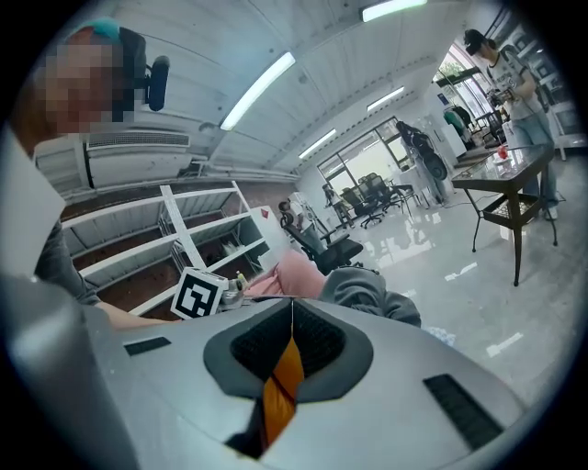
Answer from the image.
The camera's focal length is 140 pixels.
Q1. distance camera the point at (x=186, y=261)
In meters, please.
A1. Somewhere near 1.40 meters.

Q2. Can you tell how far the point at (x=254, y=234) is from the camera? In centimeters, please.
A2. About 187 centimeters.

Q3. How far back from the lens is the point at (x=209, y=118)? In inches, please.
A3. I'd say 51 inches.

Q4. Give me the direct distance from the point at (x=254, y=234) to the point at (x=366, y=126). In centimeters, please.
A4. I'd say 415 centimeters.

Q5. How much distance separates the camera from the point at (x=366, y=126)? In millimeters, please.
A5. Estimated at 3101 millimeters.

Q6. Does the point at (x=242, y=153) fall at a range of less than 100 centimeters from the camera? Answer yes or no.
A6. No

